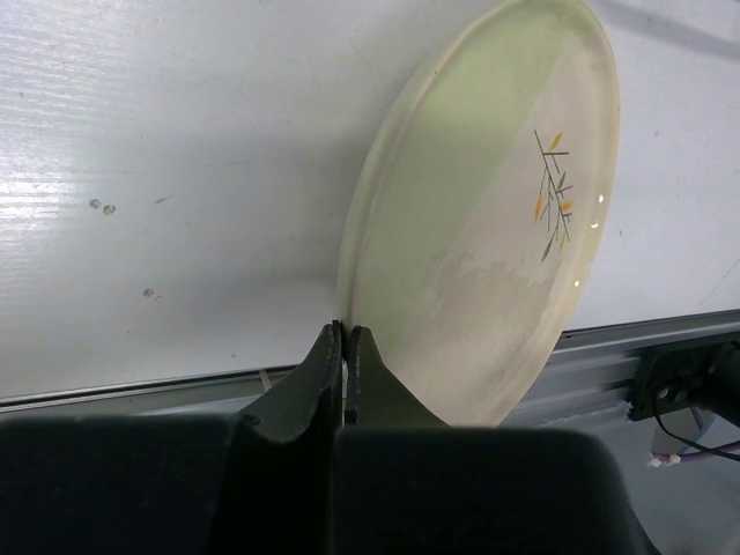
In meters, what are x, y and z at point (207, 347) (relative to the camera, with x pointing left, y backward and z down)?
(0.077, -0.217, 0.032)

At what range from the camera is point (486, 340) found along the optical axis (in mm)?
244

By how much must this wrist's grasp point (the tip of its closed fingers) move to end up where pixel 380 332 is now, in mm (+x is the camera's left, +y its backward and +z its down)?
(-11, -33, 3)

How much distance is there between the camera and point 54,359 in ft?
0.63

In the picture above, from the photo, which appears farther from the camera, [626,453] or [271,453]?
[626,453]

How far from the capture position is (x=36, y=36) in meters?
0.15

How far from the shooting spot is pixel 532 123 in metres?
0.21

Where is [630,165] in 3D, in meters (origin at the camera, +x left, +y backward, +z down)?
(-0.166, -0.283, -0.072)

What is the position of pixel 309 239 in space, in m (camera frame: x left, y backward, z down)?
(0.028, -0.217, -0.019)

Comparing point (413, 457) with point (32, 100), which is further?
point (32, 100)

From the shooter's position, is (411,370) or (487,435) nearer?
(487,435)

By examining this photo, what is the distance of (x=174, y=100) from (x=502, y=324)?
0.19 metres

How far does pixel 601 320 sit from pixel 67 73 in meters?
0.34

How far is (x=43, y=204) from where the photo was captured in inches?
6.66

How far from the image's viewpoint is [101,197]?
0.18m

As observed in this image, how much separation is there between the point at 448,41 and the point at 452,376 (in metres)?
0.15

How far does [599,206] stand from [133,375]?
26.9cm

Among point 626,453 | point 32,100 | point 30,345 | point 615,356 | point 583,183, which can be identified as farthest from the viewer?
point 626,453

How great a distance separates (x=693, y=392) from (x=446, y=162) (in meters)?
0.37

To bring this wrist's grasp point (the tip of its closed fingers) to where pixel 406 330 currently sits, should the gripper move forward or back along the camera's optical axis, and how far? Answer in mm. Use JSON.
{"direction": "forward", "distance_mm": 46}

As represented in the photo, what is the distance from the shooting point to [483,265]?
225 millimetres

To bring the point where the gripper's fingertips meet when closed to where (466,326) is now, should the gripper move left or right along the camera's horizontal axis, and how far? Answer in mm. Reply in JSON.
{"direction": "right", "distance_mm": 56}

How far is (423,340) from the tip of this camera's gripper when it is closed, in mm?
66

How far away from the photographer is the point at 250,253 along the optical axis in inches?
8.21

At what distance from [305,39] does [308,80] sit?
0.01 m

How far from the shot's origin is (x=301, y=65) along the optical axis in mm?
186

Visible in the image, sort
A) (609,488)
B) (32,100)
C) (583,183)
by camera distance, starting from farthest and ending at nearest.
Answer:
(583,183) > (32,100) > (609,488)
